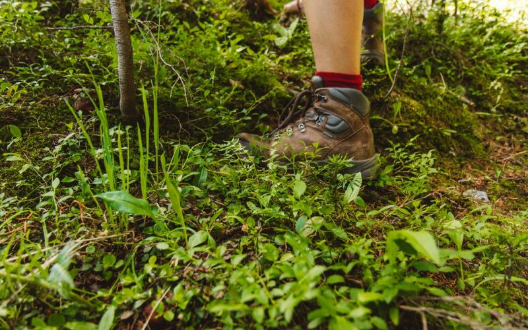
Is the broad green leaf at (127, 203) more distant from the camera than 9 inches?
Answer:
yes
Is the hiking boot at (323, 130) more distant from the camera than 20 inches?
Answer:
yes
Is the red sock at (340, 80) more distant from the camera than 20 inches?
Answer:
yes
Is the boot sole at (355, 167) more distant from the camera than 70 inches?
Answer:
no
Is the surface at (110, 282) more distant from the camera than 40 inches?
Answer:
no
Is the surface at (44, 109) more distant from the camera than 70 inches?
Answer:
no
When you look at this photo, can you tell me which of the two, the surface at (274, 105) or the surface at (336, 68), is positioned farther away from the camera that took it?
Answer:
the surface at (274, 105)
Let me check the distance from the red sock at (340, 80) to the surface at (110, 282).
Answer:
22.7 inches
